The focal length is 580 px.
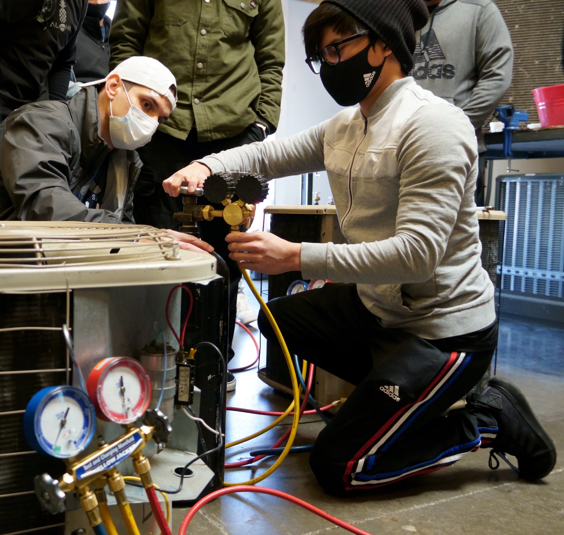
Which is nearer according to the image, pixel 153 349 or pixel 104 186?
pixel 153 349

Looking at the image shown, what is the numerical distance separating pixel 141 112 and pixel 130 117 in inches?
1.4

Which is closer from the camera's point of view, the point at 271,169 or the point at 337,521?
the point at 337,521

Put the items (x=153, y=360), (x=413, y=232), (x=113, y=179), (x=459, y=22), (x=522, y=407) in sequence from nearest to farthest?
(x=153, y=360) → (x=413, y=232) → (x=522, y=407) → (x=113, y=179) → (x=459, y=22)

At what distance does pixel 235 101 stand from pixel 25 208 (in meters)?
0.83

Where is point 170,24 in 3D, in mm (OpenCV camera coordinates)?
(-358, -780, 1850)

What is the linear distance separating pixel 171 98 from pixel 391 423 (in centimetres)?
110

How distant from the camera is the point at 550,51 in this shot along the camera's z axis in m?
3.96

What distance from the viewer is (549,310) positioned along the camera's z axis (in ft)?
11.7

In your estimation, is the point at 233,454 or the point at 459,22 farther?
the point at 459,22

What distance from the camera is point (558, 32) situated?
390 centimetres

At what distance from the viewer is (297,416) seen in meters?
1.39

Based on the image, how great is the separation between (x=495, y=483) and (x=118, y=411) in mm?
1041

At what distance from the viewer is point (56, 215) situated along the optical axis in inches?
49.5

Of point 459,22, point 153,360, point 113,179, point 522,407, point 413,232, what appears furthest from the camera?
point 459,22

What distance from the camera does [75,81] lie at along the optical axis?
208 centimetres

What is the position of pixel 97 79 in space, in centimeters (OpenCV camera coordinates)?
(-71, -73, 223)

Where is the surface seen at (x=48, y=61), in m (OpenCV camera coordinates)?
(-0.66, -0.59, 1.63)

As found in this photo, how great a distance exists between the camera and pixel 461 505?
125cm

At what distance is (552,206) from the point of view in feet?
11.5

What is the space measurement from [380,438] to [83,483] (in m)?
0.77

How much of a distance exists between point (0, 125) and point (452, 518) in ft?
4.69

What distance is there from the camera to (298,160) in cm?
155
